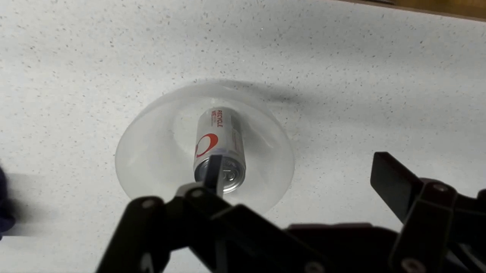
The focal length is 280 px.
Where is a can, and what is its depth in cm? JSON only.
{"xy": [218, 135], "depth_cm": 30.5}
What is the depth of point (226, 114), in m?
0.349
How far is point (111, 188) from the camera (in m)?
0.431
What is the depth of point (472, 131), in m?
0.423
